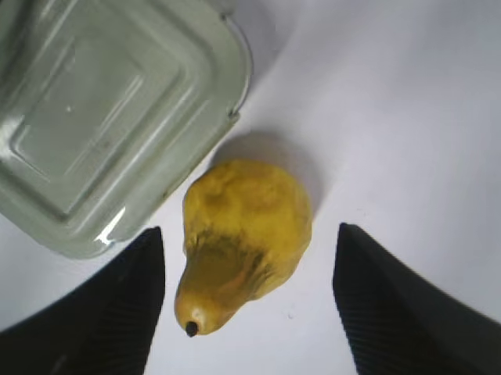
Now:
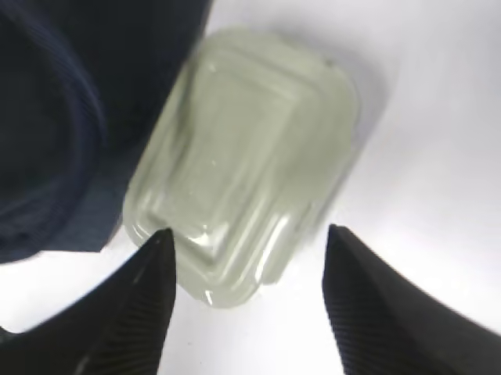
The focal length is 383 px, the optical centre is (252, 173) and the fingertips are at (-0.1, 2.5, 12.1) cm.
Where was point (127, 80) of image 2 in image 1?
out of view
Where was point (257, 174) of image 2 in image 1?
[125, 136]
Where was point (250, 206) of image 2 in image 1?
[115, 169]
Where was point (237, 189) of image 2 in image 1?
[100, 146]
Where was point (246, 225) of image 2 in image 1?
[109, 187]
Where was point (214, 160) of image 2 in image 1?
[69, 106]
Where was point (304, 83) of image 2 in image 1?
[195, 41]
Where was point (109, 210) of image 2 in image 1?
out of view
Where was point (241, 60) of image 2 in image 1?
out of view
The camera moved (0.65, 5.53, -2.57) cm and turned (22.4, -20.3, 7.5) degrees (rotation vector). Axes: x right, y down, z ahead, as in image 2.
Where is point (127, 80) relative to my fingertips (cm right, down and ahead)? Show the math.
Same point in image 1: out of view, so can't triangulate
Depth: about 24.4 cm
Right of the camera = (x - centre x) * depth / focal length = (127 - 252) * 24.4 / 383 = -8.0 cm
Down from the camera = (y - centre y) * depth / focal length = (80 - 173) * 24.4 / 383 = -5.9 cm
Offset = (right, down, depth) - fingertips = (-8.0, -5.9, 24.4) - (-0.1, 2.5, 12.1) = (-7.9, -8.4, 12.3) cm
If I closed now, would that point be between the fingertips? no
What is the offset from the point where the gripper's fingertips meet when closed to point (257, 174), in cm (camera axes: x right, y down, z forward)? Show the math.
Same point in image 1: (125, 136)
Lens distortion: small
Corrected for the turn = (125, 136) rotated by (-22.4, 20.3, -7.5) degrees = (270, 297)
Disparity in y = 297 - 174 = 123 px
Pixels from centre = 297 - 173 = 124 px
Depth = (focal length * move down - pixels from centre * move ahead) / disparity = (383 * 5.53 - 124 * (-2.57)) / 123 = (2117.99 - (-318.68)) / 123 = 2436.67 / 123 = 19.8 cm
Right of the camera = (x - centre x) * depth / focal length = (257 - 252) * 19.8 / 383 = 0.3 cm
Down from the camera = (y - centre y) * depth / focal length = (174 - 173) * 19.8 / 383 = 0.1 cm
Offset = (right, down, depth) - fingertips = (0.3, 0.1, 19.8) - (-0.1, 2.5, 12.1) = (0.4, -2.4, 7.7) cm
If I closed now, would that point be between the fingertips? no
